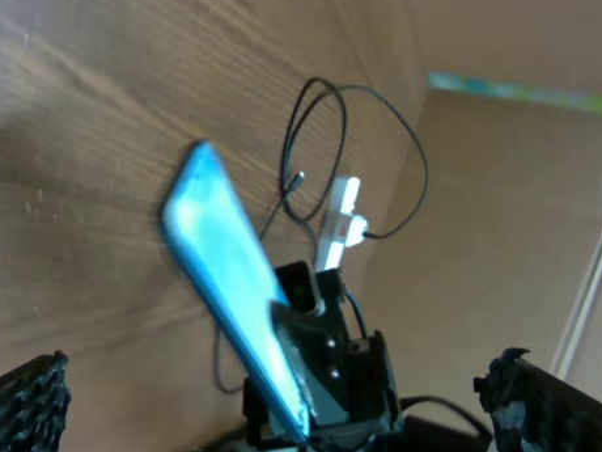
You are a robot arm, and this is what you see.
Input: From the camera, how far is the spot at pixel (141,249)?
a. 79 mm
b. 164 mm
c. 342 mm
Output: c.
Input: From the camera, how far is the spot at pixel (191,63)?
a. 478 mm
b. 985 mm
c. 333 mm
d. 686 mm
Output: c.
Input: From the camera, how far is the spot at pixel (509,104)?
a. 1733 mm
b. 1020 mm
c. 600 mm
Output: b.
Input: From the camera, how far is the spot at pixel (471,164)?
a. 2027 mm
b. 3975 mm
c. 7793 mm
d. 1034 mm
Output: d.
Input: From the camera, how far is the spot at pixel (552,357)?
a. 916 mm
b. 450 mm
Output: a.
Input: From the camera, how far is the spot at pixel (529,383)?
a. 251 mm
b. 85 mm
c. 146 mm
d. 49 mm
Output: b.
